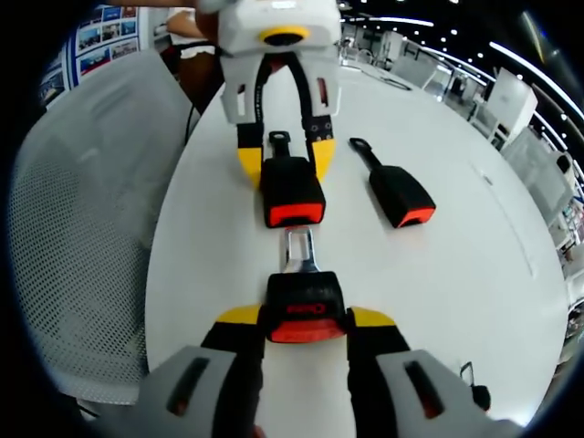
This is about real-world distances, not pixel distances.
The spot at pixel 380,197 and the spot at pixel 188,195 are 20.2 cm apart.
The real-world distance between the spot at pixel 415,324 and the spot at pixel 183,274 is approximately 19.5 cm.
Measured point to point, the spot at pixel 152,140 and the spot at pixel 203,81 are 92.6 cm apart.
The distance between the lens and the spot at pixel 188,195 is 18.1 cm.
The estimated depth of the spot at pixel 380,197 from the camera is 18.7 cm.
